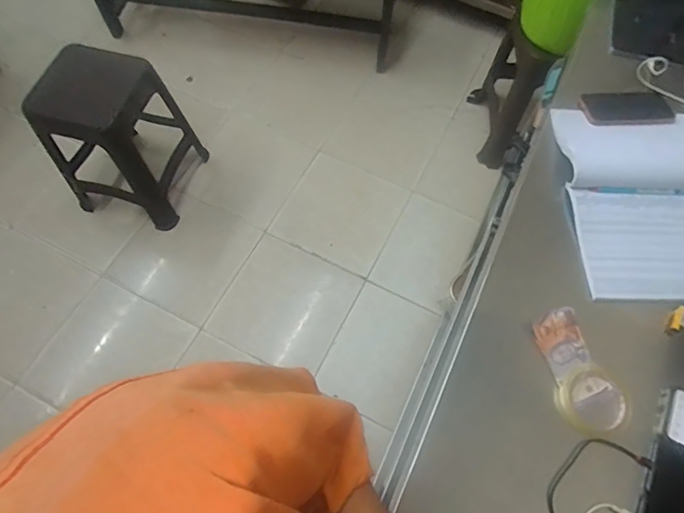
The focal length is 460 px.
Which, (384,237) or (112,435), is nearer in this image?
(112,435)

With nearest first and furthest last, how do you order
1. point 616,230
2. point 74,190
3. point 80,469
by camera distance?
point 80,469, point 616,230, point 74,190

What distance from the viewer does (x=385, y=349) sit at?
140.9cm

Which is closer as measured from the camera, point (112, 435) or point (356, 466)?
point (112, 435)

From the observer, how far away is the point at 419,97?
1842 millimetres

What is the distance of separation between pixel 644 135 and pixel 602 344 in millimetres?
412

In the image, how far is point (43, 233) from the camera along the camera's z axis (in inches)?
54.81

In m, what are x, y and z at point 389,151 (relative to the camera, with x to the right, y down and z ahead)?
(0.186, -0.407, 1.776)

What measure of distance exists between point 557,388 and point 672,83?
0.657 meters

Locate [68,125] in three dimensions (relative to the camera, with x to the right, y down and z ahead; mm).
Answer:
(-706, -338, 1179)

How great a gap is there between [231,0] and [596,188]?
68.01 inches

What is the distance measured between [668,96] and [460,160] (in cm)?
86.6

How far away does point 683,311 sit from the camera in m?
0.682

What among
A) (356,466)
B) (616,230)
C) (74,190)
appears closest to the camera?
(356,466)

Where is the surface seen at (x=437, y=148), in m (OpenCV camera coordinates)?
(0.371, -0.419, 1.762)

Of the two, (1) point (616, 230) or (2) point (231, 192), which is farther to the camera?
(2) point (231, 192)

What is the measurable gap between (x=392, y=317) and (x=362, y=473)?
42.40 inches

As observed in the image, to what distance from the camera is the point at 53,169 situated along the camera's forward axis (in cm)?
136.6

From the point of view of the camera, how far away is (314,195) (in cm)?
162.9

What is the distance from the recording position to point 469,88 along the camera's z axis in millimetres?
1889

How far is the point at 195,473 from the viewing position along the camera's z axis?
0.205 meters

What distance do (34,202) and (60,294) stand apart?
0.292 meters

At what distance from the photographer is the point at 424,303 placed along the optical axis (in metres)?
1.443
